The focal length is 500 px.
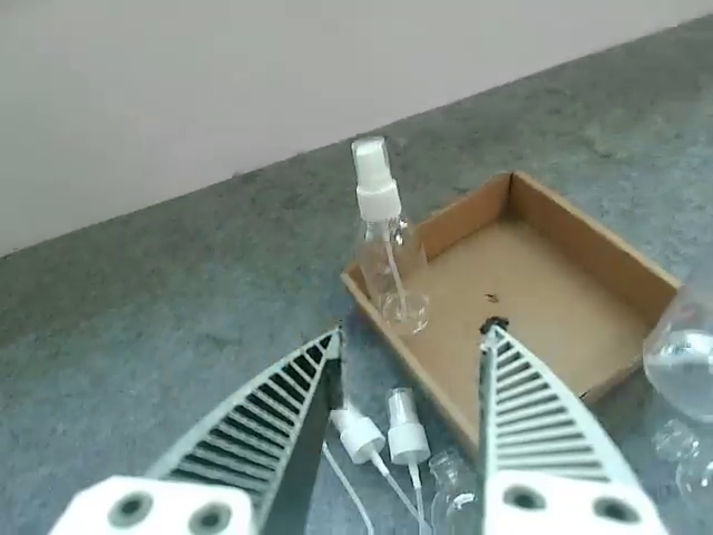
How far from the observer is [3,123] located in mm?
411

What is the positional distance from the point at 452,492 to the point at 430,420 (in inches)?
2.06

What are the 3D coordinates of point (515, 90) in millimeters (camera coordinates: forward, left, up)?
(494, -156, 172)

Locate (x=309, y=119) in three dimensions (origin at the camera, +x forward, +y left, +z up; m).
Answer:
(0.479, 0.044, 0.139)

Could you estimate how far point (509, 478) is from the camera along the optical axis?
0.078 metres

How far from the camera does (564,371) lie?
12.26 inches

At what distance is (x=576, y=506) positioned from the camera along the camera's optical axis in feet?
0.236

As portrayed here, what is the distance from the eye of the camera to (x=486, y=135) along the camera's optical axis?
0.462 m

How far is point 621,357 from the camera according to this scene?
1.015 ft

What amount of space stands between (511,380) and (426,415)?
217 millimetres

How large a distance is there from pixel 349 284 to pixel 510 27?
0.302m

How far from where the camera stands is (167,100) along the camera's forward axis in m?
0.433

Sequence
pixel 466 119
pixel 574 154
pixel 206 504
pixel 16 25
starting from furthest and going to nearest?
pixel 466 119 > pixel 574 154 > pixel 16 25 > pixel 206 504

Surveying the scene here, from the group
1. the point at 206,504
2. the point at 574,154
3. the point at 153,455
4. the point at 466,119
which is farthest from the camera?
the point at 466,119

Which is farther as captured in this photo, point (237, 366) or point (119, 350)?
point (119, 350)

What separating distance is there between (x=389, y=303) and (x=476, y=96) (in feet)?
0.925

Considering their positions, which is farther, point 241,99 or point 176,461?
point 241,99

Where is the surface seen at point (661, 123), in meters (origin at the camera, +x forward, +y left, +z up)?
(0.427, -0.258, 0.121)

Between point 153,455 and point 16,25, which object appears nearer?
point 153,455

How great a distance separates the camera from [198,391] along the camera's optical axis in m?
0.357

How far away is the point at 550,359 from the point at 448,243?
0.113 meters

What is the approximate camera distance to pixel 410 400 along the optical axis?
30.6 centimetres

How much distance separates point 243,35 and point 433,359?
0.971ft
